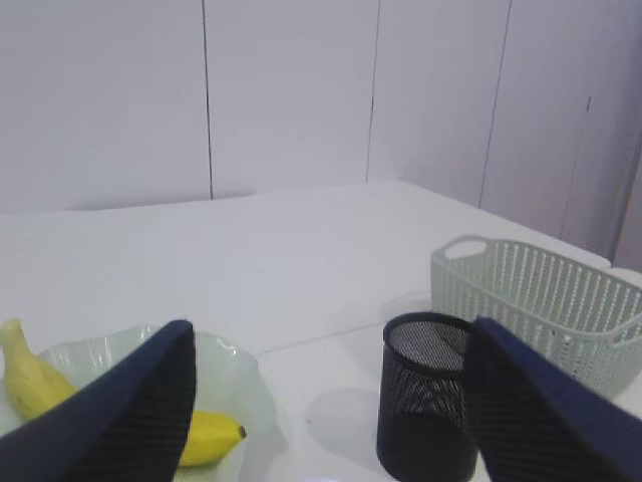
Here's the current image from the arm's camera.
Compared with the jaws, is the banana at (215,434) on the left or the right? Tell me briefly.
Pretty sure it's left.
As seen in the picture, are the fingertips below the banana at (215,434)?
No.
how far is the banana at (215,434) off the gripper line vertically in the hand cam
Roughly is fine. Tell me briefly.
Looks like 20 cm down.
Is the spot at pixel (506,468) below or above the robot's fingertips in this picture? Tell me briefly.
In the picture, the spot at pixel (506,468) is below the robot's fingertips.
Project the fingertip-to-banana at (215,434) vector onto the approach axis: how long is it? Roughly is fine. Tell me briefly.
Something like 18 cm.
